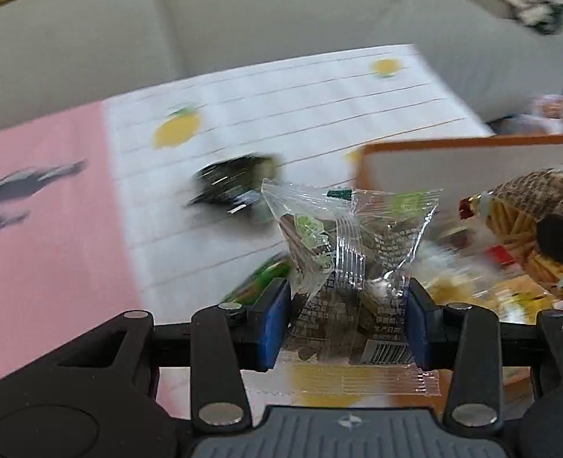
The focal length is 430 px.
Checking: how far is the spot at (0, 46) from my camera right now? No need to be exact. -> about 61 cm
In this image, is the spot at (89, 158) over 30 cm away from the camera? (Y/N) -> Y
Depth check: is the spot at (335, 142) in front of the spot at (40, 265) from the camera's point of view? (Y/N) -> N
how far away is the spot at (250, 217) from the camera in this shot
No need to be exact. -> about 43 cm
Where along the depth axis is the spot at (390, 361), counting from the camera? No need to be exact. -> about 13 cm
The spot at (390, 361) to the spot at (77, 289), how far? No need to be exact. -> about 33 cm
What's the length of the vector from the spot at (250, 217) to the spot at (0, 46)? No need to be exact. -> about 60 cm
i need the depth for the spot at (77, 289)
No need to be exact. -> about 37 cm
